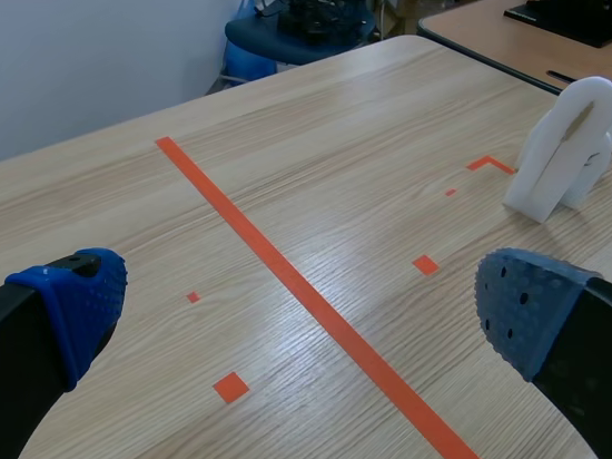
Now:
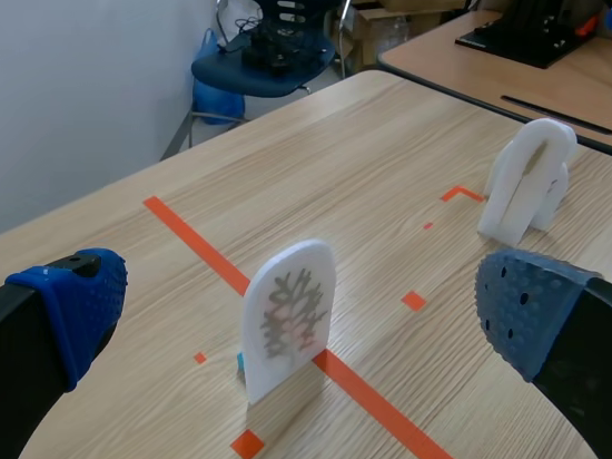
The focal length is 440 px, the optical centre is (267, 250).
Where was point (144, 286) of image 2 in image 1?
[145, 222]
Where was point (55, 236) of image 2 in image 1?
[61, 166]
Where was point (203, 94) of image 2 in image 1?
[235, 59]
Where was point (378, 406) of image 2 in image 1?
[374, 364]
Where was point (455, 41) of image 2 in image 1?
[504, 13]
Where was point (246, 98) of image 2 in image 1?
[278, 66]
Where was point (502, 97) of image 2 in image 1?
[548, 72]
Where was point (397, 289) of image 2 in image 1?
[409, 251]
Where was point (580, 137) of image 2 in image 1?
out of view
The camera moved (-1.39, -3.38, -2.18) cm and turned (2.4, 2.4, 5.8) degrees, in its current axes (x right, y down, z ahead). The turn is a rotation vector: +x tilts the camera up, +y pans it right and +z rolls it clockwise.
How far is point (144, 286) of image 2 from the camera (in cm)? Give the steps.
Same point in image 1: (145, 222)
Lens distortion: small
Without the rotation = (145, 222) rotated by (-2.4, -2.4, -5.8) degrees = (124, 254)
Shift in y = 254 - 286 = -32 px
Pixels from centre = 254 - 250 = 4 px
Depth = (focal length * move down - pixels from centre * move ahead) / shift = (440 * (-3.38) - 4 * (-2.18)) / (-32) = (-1487.2 - (-8.72)) / (-32) = -1478.48 / (-32) = 46.2 cm
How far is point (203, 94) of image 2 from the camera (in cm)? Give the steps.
Same point in image 1: (235, 59)
Lens distortion: small
Without the rotation = (235, 59) rotated by (-2.4, -2.4, -5.8) degrees = (199, 85)
Shift in y = 85 - 94 = -9 px, too small to triangulate
Depth by eye ≈ 201.9 cm
